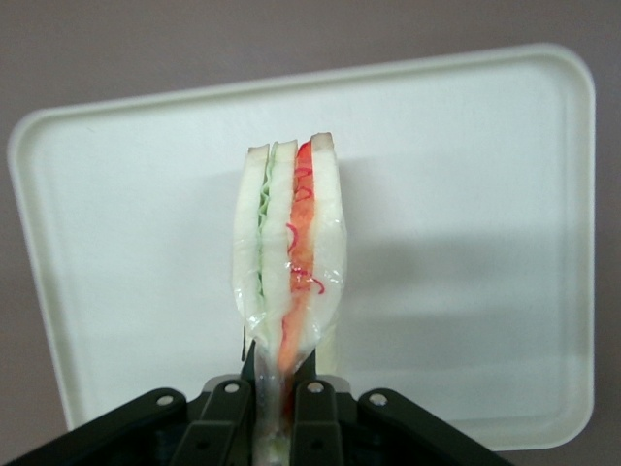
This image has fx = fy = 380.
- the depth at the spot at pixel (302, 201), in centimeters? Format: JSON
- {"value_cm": 14.9}
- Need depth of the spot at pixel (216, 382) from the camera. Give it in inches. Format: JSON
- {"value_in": 4.8}
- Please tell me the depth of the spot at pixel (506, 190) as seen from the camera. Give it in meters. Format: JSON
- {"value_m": 0.244}
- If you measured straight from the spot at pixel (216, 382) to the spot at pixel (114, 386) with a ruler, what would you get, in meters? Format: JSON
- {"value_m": 0.213}
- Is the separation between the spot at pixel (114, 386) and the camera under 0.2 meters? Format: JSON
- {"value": false}
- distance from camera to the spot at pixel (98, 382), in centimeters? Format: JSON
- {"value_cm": 28.6}
